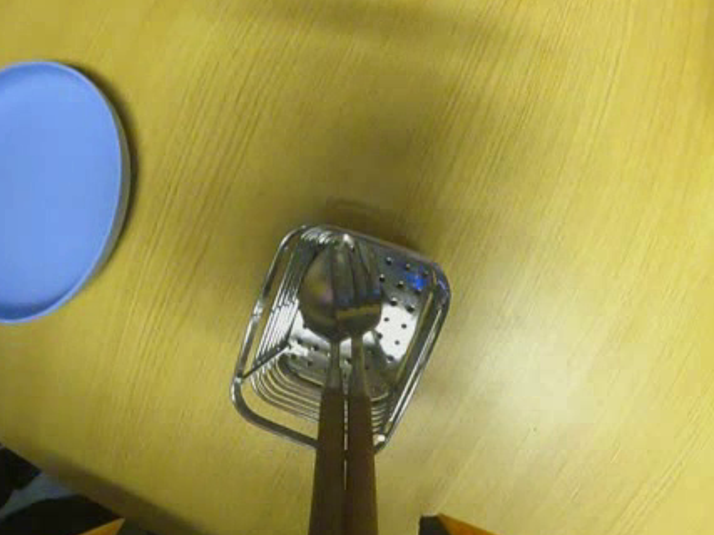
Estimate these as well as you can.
So how far is the blue plate at (x=24, y=189) from the wooden table at (x=574, y=204)? No need to be exact. Spell it out. Fourteen inches
If I'm looking through this camera, how far away is the blue plate at (x=24, y=189)? No need to be exact. Spell it out. Thirteen inches
Looking at this photo, what's the depth of the wooden table at (x=574, y=204)? No need to be exact. Spell it out. Twelve inches
Depth to pixel (x=455, y=318), please. No need to be exact. Spell it out. Twelve inches
How far does the camera sit from pixel (x=499, y=229)? No need to be exact. Spell it out. Twelve inches
From where this photo was taken, how far away is pixel (x=308, y=186)? No need to be exact. Spell it out. Thirteen inches
